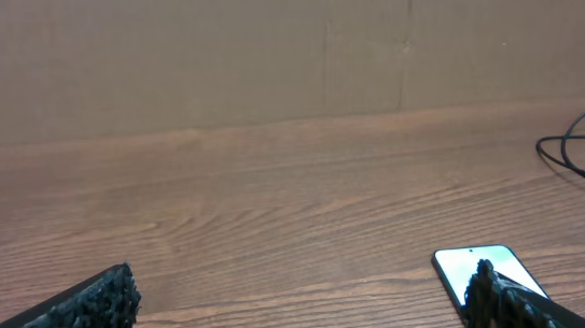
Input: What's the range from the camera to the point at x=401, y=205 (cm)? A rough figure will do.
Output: Roughly 40 cm from the viewpoint.
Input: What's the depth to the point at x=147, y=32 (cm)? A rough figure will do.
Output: 54 cm from the camera.
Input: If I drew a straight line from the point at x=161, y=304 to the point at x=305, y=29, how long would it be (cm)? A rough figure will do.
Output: It comes to 45 cm.
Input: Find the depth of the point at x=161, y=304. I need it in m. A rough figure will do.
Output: I'd say 0.30 m.
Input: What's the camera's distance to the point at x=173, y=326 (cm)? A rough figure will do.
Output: I'd estimate 28 cm.
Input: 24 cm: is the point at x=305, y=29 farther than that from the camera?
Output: Yep.
